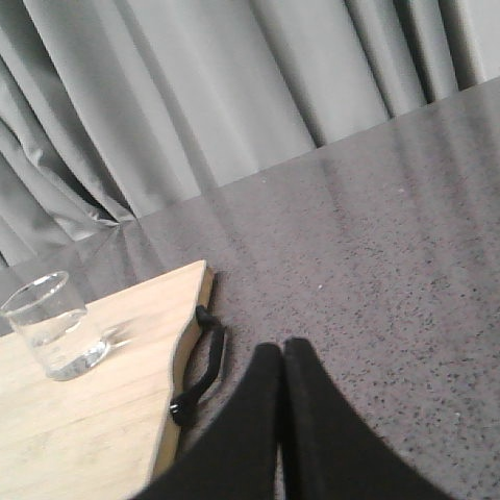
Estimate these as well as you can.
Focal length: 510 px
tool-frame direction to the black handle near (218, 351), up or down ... down
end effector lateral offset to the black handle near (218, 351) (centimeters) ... left 4.1
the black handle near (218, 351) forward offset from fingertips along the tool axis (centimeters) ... 17.5
